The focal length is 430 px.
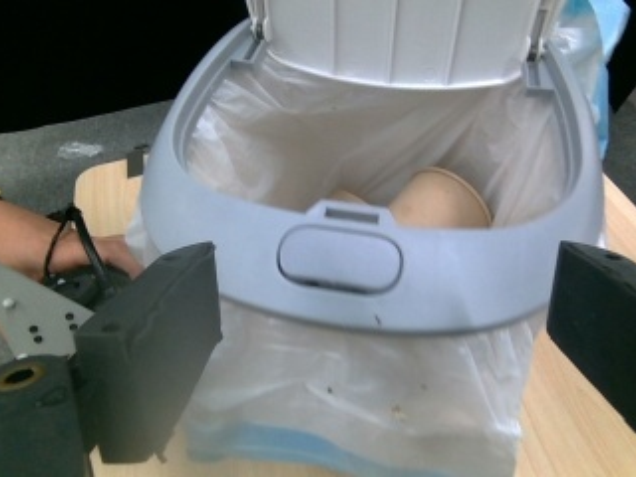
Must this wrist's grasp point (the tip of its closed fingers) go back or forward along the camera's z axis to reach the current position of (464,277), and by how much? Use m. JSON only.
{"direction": "forward", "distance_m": 0.024}

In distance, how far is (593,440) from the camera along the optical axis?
0.323 meters

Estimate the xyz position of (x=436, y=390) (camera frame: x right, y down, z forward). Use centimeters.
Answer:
(4.1, 5.3, 14.7)

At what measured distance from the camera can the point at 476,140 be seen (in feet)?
0.921

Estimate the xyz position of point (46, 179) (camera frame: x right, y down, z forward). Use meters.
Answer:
(-0.903, -0.197, 1.493)

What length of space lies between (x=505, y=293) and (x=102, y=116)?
5.983 ft

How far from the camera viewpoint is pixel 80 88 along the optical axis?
137.5cm

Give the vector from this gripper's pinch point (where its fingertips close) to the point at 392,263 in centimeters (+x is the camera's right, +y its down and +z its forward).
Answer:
(0.8, 0.2, 2.8)

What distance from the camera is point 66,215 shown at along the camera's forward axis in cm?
35.2

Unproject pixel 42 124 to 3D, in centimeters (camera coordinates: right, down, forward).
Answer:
(-88.1, -36.8, 143.5)

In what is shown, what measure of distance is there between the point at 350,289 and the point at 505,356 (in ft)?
0.179

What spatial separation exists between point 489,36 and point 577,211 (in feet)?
0.389

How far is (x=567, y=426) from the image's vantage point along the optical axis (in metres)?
0.331

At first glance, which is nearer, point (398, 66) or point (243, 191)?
point (398, 66)

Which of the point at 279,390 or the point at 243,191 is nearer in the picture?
the point at 279,390

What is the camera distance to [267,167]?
0.949ft

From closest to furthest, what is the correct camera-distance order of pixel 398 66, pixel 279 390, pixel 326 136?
pixel 279 390, pixel 398 66, pixel 326 136

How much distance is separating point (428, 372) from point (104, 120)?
1791 mm

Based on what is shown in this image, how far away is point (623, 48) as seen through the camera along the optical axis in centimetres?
111.8

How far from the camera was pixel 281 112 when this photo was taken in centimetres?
26.4

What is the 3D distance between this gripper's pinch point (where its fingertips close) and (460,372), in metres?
0.055

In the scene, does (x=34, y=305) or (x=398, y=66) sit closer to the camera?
(x=398, y=66)

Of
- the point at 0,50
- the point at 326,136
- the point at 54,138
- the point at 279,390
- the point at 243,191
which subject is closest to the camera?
the point at 279,390

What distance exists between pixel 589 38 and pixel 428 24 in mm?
83

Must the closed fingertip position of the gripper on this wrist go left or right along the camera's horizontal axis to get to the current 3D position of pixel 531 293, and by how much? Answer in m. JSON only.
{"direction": "right", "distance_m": 0.052}

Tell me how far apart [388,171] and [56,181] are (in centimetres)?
148.2

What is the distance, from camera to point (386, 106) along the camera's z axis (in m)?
0.271
